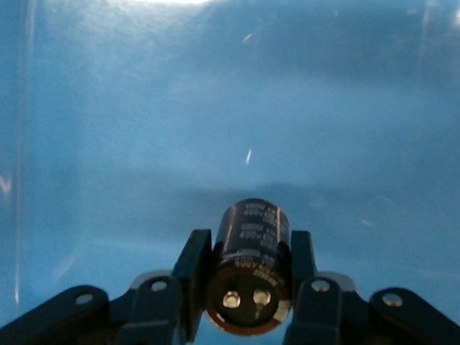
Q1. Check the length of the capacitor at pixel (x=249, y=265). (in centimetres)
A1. 4.9 cm

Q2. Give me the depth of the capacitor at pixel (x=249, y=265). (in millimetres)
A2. 126 mm

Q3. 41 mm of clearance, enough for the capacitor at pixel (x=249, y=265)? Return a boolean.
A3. True

